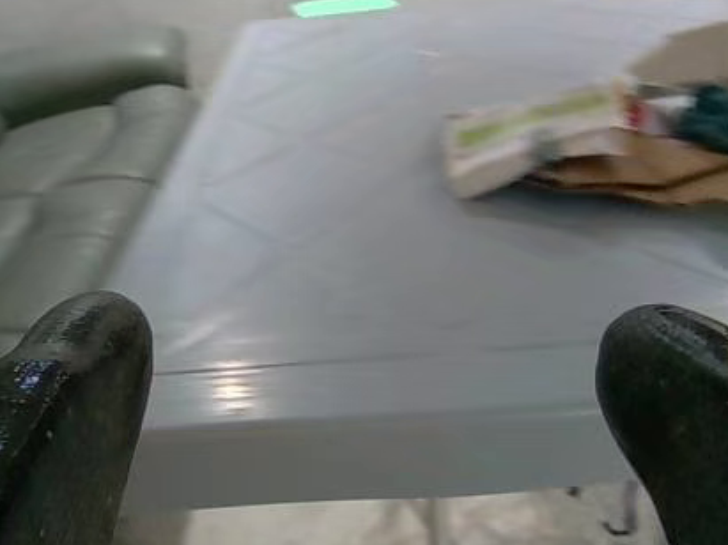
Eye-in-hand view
Input: Range to the wrapper seen at (539, 137)?
Output: 38.1 centimeters.
Input: Depth of point (397, 443) from the viewer?
Output: 25.7 centimeters.
Input: Please tell me the depth of point (307, 420) as seen from the camera.
Output: 26.1 centimeters.
Input: What is the Euclidean distance between point (397, 443) and the wrapper seen at (539, 137)?
Output: 19.8 centimeters.
Input: please estimate depth for point (672, 268)
Output: 32.3 centimeters.
Input: Along the viewing direction, how far away is point (661, 469)?
Output: 8.9 centimeters.
